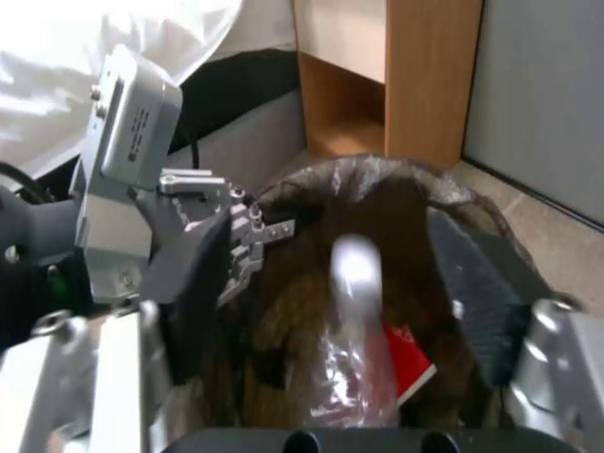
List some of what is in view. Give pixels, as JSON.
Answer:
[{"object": "red packet", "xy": [402, 362]}, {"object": "bin", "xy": [402, 182]}, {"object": "clear plastic bottle", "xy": [352, 339]}]

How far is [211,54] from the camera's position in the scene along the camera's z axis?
0.73 m

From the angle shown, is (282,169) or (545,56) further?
(282,169)

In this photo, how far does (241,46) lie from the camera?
32.22 inches

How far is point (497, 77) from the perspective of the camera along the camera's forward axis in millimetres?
797

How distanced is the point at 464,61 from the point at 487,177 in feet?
0.87

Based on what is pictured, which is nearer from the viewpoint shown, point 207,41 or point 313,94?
point 207,41

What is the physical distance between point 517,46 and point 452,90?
15.4cm

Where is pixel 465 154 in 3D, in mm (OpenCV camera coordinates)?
(511, -170, 962)

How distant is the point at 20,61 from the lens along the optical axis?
1.969 ft

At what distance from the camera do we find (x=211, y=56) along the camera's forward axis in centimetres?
78.9

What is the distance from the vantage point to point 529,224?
29.96 inches

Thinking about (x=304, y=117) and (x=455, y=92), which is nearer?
(x=455, y=92)

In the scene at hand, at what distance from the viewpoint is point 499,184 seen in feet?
2.84

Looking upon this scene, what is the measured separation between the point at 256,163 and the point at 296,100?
0.21 metres

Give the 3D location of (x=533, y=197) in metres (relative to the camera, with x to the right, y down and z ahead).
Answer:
(0.614, -0.057, 0.812)

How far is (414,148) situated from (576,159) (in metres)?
0.36

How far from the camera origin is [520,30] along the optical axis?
715 millimetres
